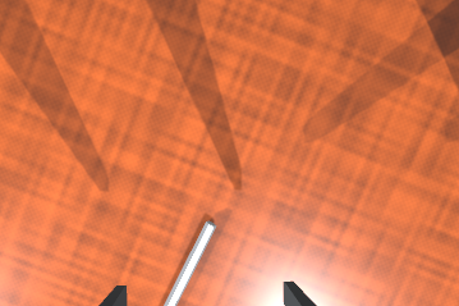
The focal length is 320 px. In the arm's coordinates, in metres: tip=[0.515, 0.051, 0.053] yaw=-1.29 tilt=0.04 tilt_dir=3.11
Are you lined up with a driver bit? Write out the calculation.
Driver bit: pixel (182, 282)
Going straight down, the gripper lands at: (205, 249)
Offset right in the image ≈ -0.012 m
Offset up in the image ≈ -0.015 m
Image right, in the arm's axes = (cos(yaw), sin(yaw)) = (cos(-1.29), sin(-1.29)) = (0.277, -0.961)
Image up, in the arm's axes = (-sin(yaw), cos(yaw)) = (0.961, 0.277)
Move = offset right * image right + offset up * image up = -0.012 * (0.277, -0.961) + (-0.015) * (0.961, 0.277) = (-0.018, 0.007) m
Goal = tip + move = (0.515, 0.051) + (-0.018, 0.007) = (0.497, 0.058) m
Distance to move = sqrt((-0.018)^2 + 0.007^2) = 0.019 m
Lined up (within 0.02 m)? 0.019 < 0.02, so yes
